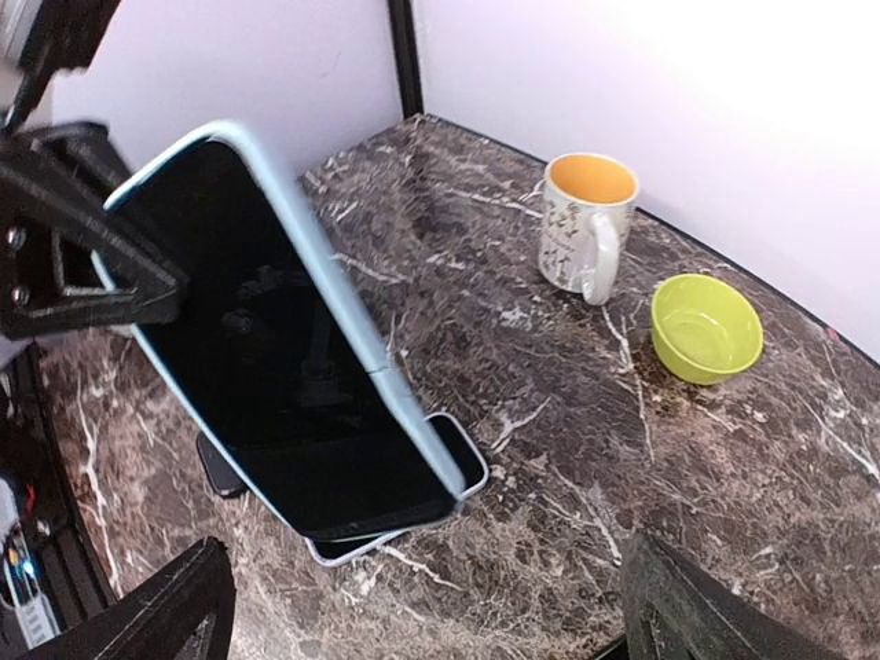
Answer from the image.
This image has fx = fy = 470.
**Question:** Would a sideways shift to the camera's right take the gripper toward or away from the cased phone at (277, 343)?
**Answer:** Away from.

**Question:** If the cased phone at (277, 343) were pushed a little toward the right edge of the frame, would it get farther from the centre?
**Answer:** No.

